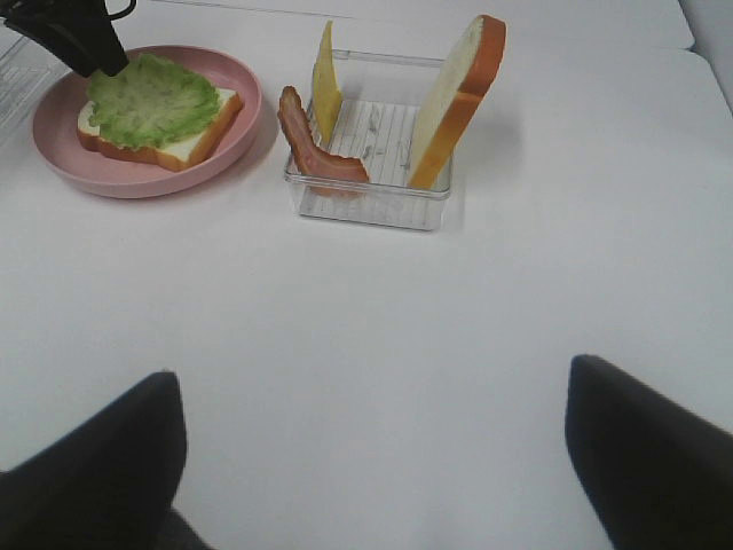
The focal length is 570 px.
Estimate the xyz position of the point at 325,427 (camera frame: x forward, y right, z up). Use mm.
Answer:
(363, -26, -110)

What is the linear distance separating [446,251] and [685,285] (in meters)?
0.182

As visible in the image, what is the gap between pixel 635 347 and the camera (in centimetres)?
40.4

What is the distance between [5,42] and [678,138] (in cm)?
72.4

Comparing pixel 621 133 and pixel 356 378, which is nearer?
pixel 356 378

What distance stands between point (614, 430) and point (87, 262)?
17.13 inches

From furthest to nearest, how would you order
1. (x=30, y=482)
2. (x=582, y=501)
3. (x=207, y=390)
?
(x=207, y=390)
(x=582, y=501)
(x=30, y=482)

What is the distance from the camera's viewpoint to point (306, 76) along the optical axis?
0.616 metres

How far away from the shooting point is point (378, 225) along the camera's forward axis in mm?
476

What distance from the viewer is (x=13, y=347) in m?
0.400

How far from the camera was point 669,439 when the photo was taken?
0.279 feet

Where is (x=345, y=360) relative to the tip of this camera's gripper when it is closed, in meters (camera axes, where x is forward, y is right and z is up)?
(0.274, -0.015, -0.042)

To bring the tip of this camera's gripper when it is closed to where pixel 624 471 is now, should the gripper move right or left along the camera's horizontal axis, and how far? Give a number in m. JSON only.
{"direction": "right", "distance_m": 0.044}

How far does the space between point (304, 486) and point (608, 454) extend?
27.1 centimetres

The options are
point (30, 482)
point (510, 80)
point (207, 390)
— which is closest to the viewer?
point (30, 482)

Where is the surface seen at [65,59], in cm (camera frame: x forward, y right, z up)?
(48.6, -25.2, 16.4)

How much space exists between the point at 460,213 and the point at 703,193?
216 mm

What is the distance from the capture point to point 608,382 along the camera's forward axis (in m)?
0.103

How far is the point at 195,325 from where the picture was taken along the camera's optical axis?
412 millimetres

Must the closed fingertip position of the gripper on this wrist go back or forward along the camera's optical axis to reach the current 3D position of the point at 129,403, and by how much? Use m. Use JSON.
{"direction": "back", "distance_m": 0.020}

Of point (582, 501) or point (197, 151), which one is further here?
point (197, 151)

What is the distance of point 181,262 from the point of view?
450 mm

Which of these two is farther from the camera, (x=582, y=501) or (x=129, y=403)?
(x=582, y=501)

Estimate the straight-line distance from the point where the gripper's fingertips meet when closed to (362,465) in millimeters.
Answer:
248

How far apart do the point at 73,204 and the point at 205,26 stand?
11.74 inches

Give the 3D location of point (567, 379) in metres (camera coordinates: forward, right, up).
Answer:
(0.387, 0.135, -0.084)

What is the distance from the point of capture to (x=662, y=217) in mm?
487
